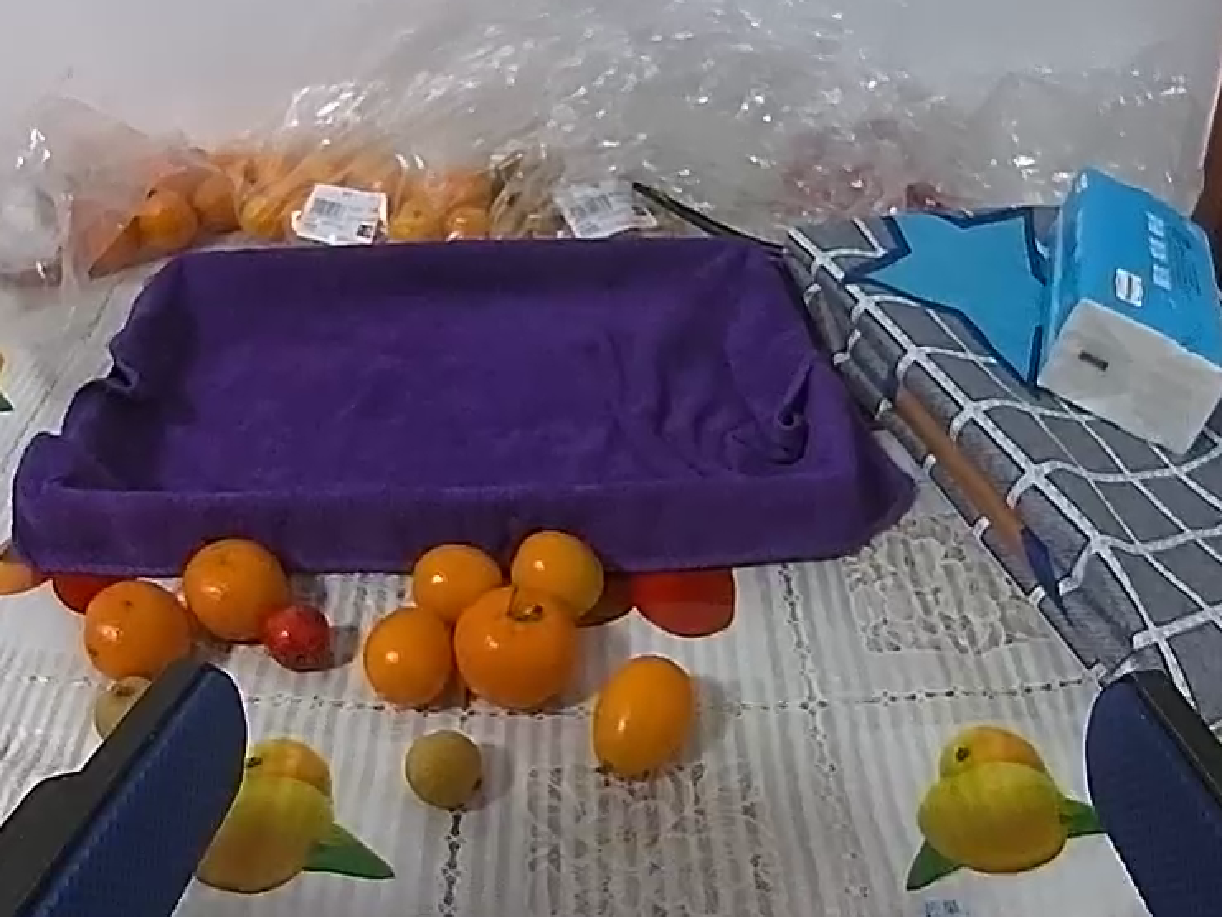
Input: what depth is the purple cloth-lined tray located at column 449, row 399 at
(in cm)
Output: About 47.9cm.
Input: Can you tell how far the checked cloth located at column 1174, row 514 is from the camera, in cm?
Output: Roughly 40.7cm from the viewpoint.
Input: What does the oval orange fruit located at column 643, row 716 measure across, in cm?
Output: I'd estimate 3.5cm.
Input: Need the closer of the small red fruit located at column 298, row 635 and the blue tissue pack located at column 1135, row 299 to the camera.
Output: The small red fruit sits closer.
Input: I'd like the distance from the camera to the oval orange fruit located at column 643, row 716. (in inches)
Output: About 12.4in.
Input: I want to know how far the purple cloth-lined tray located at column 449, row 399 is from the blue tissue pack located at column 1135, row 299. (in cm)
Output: approx 32.8cm
